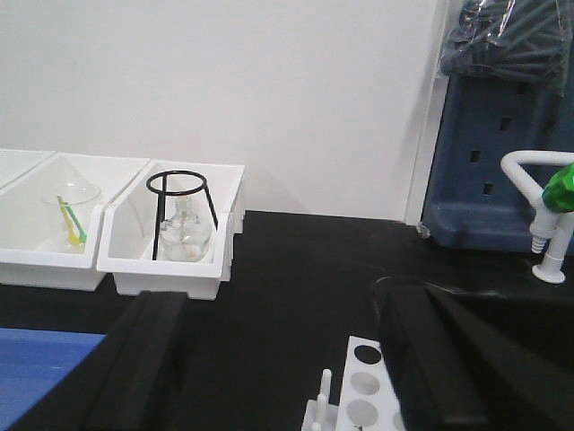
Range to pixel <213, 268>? The camera is 53.9 centimetres from pixel <213, 268>.
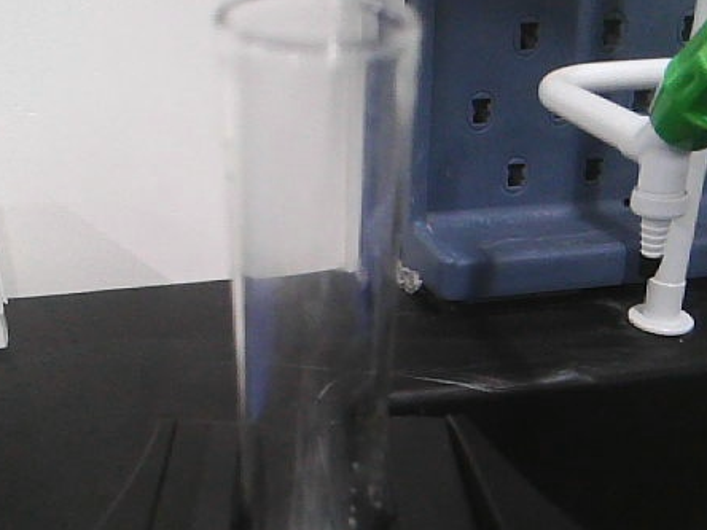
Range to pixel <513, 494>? The camera is 9.2 centimetres from pixel <513, 494>.
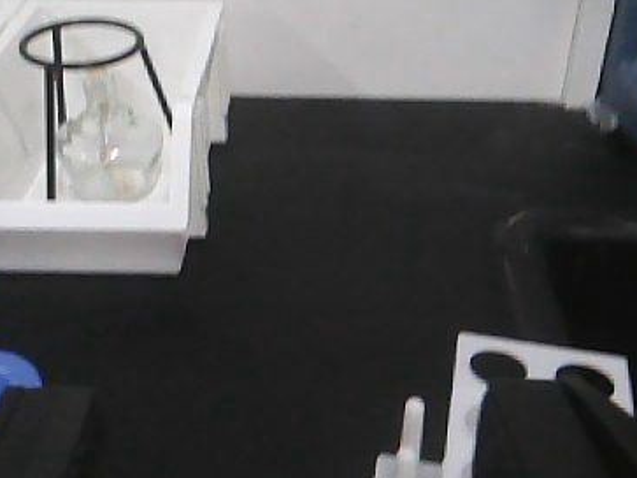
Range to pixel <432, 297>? The camera is 54.5 centimetres from pixel <432, 297>.
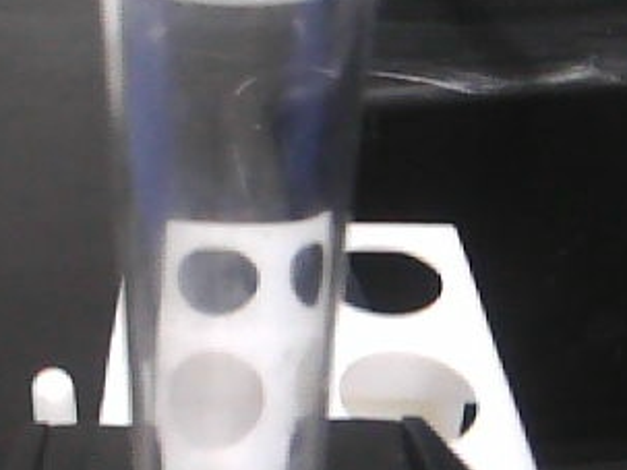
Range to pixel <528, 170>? The camera is 49.4 centimetres from pixel <528, 170>.
